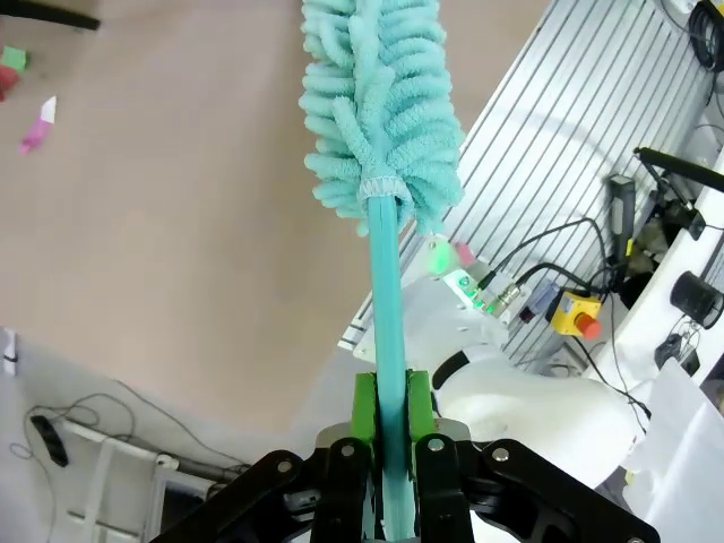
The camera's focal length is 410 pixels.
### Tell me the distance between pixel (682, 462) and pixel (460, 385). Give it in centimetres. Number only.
52.0

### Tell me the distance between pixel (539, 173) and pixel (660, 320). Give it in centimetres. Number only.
40.5

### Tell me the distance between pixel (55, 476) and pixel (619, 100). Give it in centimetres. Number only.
281.8

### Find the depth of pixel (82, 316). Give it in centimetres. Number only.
40.8

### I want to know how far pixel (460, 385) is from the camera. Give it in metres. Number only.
0.454

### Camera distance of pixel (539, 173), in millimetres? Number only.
601

